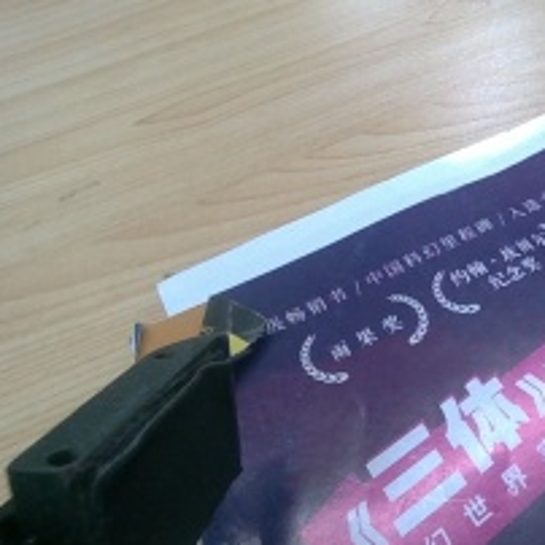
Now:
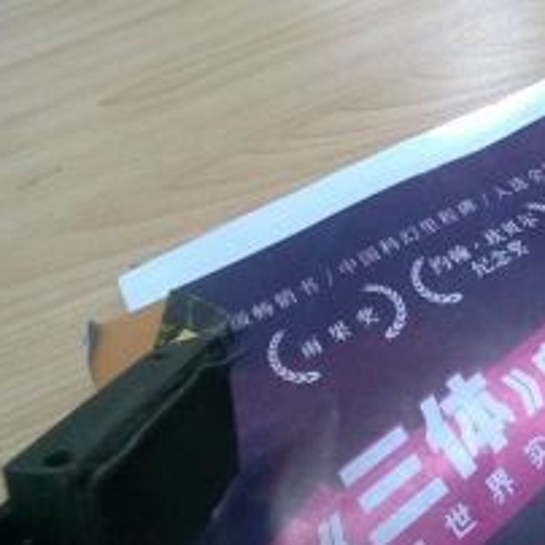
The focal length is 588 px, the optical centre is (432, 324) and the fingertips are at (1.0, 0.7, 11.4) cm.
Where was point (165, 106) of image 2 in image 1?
[197, 126]
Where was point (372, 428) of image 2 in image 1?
[397, 426]
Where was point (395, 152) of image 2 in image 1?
[415, 174]
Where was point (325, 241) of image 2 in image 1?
[352, 254]
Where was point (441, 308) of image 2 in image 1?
[460, 318]
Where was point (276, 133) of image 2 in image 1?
[302, 153]
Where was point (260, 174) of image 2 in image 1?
[287, 191]
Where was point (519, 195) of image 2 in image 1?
[532, 216]
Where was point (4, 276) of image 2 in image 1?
[45, 281]
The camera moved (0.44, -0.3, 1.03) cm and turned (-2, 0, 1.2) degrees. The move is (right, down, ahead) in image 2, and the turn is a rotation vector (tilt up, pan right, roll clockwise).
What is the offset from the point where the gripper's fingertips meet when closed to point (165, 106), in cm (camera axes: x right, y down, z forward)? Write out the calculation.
In image 1: (197, 126)
Lens distortion: small
With the camera's turn undone = (197, 126) rotated by (2, 0, -1.2) degrees = (190, 108)
Parallax in x = 190 − 165 = 25 px
Pixels from centre = 190 − 432 = -242 px
Depth = (focal length × move right − pixels from centre × move ahead) ÷ parallax = (588 × 0.44 − (-242) × 1.03) ÷ 25 = (258.72 − (-249.26)) ÷ 25 = 507.98 ÷ 25 = 20.3 cm
Right of the camera = (x − centre x) × depth ÷ focal length = (165 − 432) × 20.3 ÷ 588 = -9.2 cm
Down from the camera = (y − centre y) × depth ÷ focal length = (106 − 324) × 20.3 ÷ 588 = -7.5 cm
Offset = (right, down, depth) − fingertips = (-9.2, -7.5, 20.3) − (1.0, 0.7, 11.4) = (-10.2, -8.2, 8.9) cm
Is that point where the fingertips would close? no
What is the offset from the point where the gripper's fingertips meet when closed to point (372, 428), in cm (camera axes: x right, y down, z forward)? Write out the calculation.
In image 1: (397, 426)
Lens distortion: small
With the camera's turn undone = (397, 426) rotated by (2, 0, -1.2) degrees = (399, 406)
Parallax in x = 399 − 372 = 27 px
Pixels from centre = 399 − 432 = -33 px
Depth = (focal length × move right − pixels from centre × move ahead) ÷ parallax = (588 × 0.44 − (-33) × 1.03) ÷ 27 = (258.72 − (-33.99)) ÷ 27 = 292.71 ÷ 27 = 10.8 cm
Right of the camera = (x − centre x) × depth ÷ focal length = (372 − 432) × 10.8 ÷ 588 = -1.1 cm
Down from the camera = (y − centre y) × depth ÷ focal length = (428 − 324) × 10.8 ÷ 588 = 1.9 cm
Offset = (right, down, depth) − fingertips = (-1.1, 1.9, 10.8) − (1.0, 0.7, 11.4) = (-2.1, 1.2, -0.6) cm
Is that point where the fingertips would close? maybe
